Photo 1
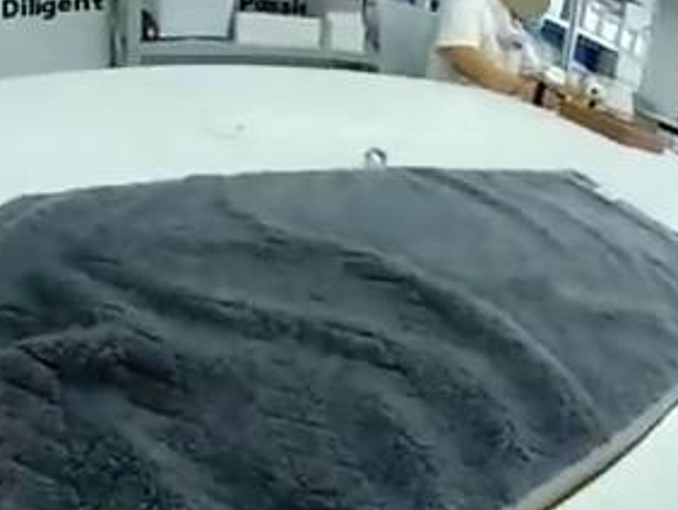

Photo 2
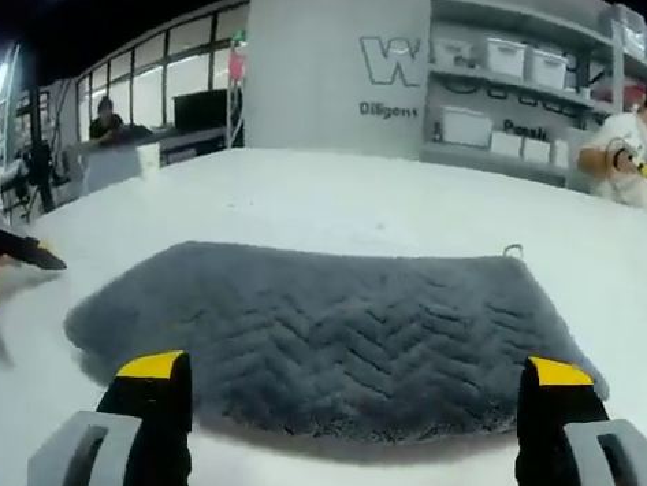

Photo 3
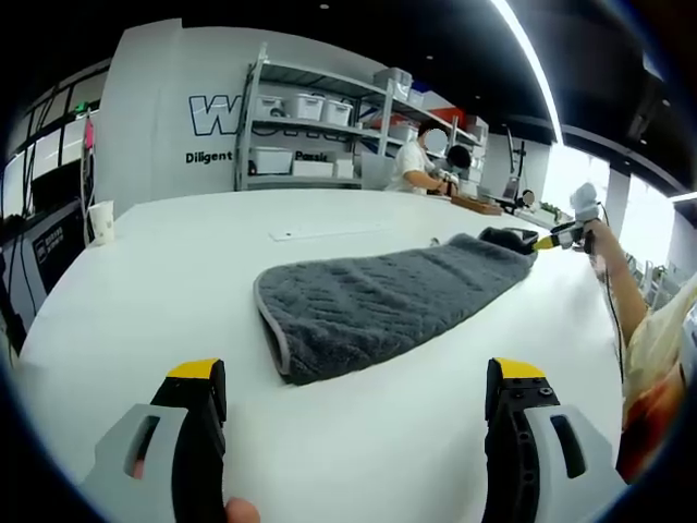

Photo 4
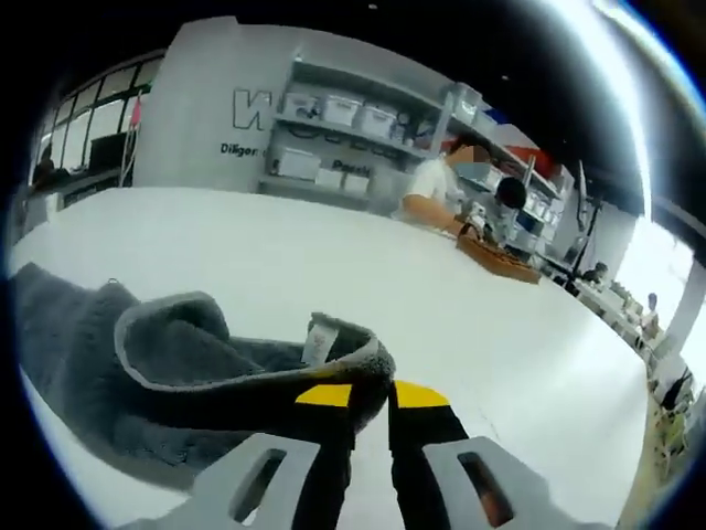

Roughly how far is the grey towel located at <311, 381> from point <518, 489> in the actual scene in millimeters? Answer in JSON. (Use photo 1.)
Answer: {"result_mm": 94}
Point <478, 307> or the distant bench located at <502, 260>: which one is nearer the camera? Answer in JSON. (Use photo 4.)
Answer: {"result": "point <478, 307>"}
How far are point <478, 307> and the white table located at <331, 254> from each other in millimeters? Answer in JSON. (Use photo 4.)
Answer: {"result_mm": 314}
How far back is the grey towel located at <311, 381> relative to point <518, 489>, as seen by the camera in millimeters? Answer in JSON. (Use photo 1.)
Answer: {"result_mm": 30}
